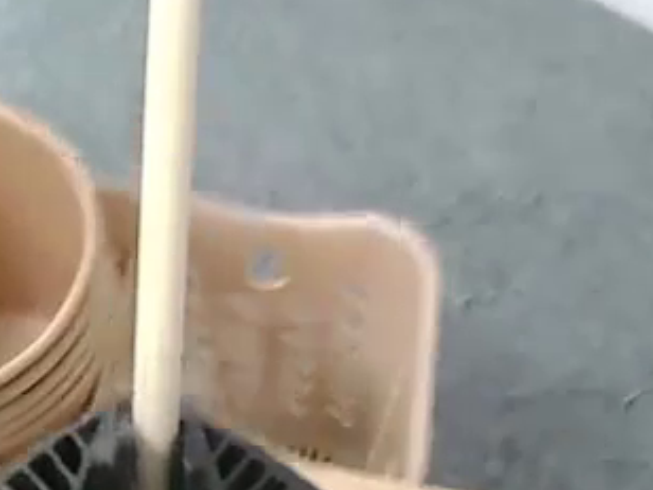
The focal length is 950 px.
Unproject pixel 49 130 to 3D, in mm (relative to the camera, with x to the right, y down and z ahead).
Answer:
(-126, -52, 426)

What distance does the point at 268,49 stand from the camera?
455mm

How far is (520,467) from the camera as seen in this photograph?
35.5cm

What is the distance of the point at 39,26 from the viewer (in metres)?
0.46

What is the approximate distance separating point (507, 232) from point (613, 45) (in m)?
0.12

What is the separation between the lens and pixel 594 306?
15.43 inches

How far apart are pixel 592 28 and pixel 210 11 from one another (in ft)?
0.59

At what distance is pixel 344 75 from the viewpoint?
449 millimetres

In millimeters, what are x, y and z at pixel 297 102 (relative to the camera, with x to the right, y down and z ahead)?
(-13, -65, 439)

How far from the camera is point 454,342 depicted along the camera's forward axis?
380 millimetres

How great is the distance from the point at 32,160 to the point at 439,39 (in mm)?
287

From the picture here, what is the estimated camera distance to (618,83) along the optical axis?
45.3 centimetres

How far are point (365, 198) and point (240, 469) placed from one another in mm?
303

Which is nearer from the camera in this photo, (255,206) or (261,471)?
(261,471)

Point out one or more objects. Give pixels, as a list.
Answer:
- chopstick (166, 68)

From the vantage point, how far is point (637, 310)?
0.39 m
